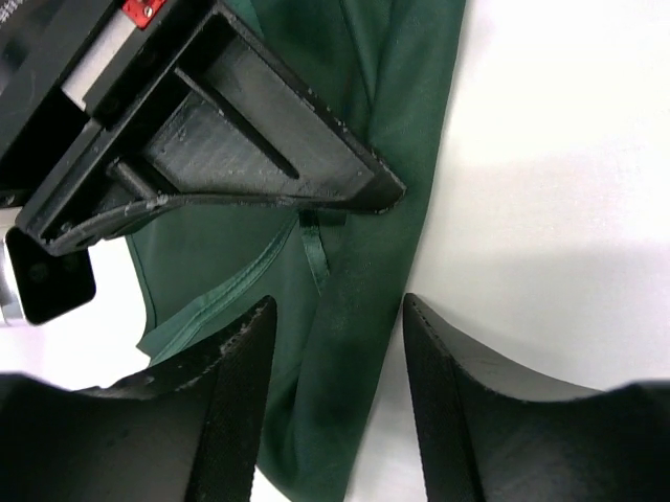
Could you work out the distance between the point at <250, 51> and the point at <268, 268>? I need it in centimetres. I get 10.4 cm.
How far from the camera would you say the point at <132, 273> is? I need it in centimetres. Estimated at 31.5 cm.
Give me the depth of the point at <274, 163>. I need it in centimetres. About 13.0 cm.
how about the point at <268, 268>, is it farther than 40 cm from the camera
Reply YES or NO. NO
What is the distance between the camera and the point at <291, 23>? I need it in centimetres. Somewhere near 17.3 cm.
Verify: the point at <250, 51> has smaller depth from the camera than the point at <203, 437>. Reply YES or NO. NO
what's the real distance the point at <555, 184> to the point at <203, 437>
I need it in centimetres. Estimated: 11.2 cm.
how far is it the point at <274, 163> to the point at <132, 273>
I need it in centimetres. It comes to 23.6 cm.
